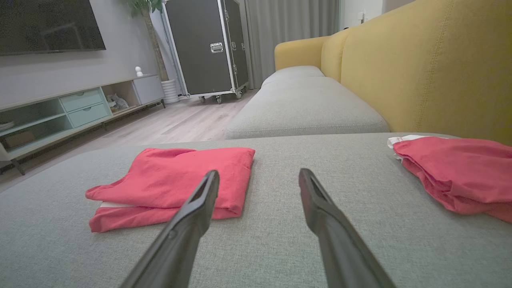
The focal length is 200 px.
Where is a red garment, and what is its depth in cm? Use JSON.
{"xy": [161, 181], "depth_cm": 27.1}
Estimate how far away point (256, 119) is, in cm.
69.8
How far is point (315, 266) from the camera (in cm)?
18.2
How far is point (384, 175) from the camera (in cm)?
28.1
